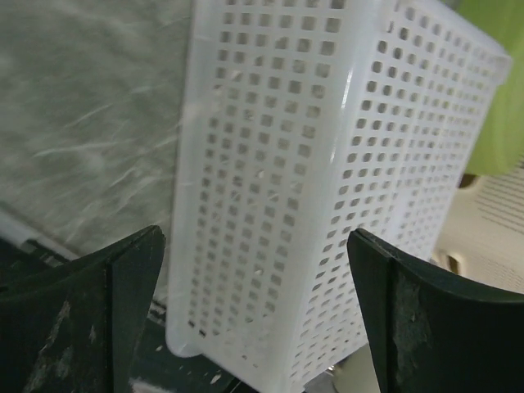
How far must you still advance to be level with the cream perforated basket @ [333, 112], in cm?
Around 5.2 centimeters
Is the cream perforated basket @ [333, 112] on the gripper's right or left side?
Right
